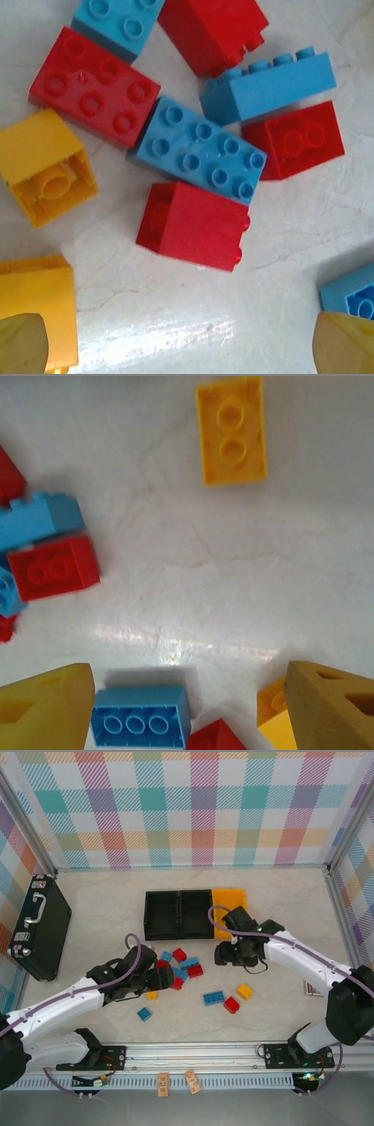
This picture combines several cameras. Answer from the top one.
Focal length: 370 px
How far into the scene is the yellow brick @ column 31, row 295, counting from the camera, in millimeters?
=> 132 millimeters
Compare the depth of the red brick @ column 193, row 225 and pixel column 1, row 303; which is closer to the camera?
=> pixel column 1, row 303
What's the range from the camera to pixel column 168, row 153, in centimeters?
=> 16 centimeters
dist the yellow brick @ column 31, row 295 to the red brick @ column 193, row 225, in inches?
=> 3 inches
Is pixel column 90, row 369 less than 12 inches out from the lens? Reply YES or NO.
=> YES
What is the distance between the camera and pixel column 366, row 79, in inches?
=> 10 inches
